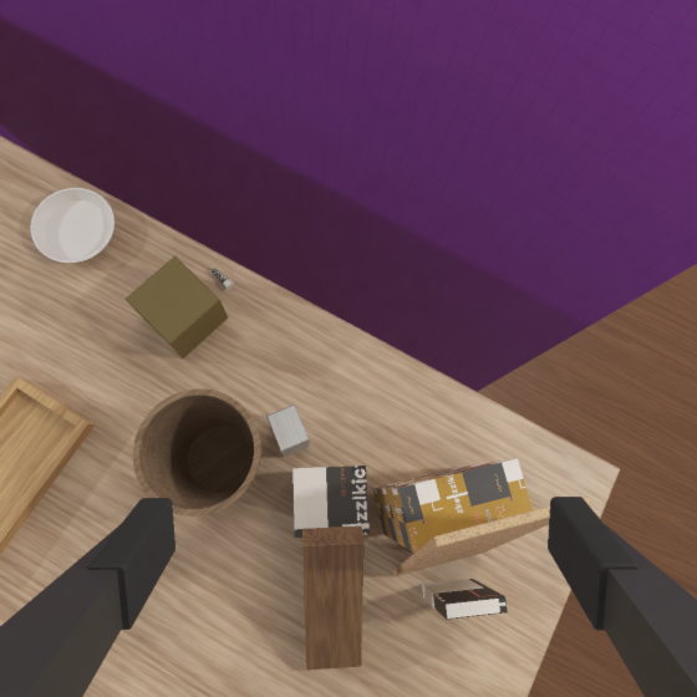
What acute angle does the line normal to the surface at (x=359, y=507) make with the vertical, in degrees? 0
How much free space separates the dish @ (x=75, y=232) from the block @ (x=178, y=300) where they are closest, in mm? 68
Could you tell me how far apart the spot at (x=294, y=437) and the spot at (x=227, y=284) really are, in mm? 170
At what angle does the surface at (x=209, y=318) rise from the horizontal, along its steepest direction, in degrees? 89
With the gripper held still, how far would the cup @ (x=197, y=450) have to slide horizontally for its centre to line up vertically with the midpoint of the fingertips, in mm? 98
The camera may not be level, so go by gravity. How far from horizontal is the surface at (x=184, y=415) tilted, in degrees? 84
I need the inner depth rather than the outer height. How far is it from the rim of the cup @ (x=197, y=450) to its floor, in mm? 105
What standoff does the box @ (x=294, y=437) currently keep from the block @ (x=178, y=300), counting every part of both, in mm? 99
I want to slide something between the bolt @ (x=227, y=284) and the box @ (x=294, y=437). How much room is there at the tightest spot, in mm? 131
